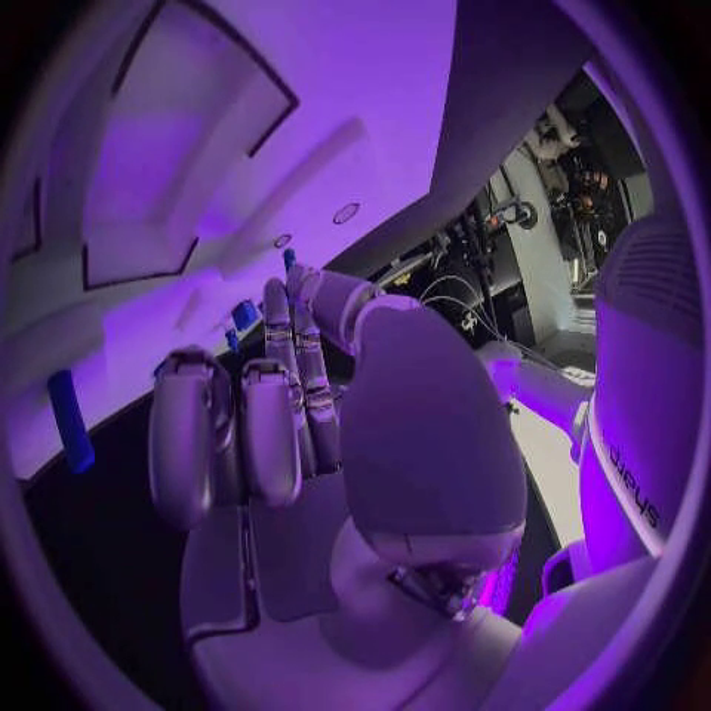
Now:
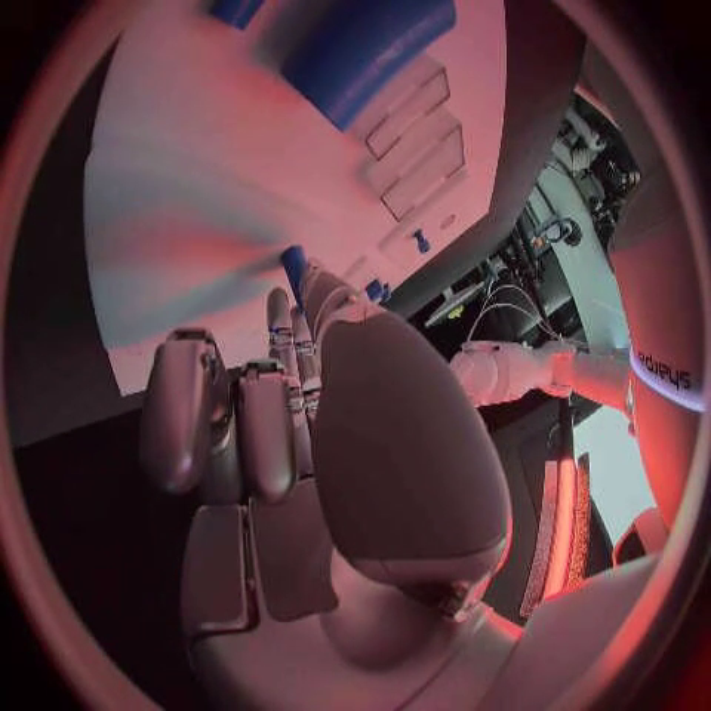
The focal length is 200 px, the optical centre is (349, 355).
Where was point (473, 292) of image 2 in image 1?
[420, 262]
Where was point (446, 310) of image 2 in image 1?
[393, 276]
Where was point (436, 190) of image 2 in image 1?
[295, 169]
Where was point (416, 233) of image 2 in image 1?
[283, 240]
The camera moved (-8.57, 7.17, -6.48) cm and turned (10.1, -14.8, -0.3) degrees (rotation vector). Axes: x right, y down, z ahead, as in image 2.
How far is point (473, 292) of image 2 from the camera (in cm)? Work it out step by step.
Match in image 1: (420, 262)
Lens distortion: too large to triangulate
Estimated depth ≈ 140.9 cm
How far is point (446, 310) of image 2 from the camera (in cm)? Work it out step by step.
Match in image 1: (393, 276)
Lens distortion: too large to triangulate
Estimated depth ≈ 160.5 cm
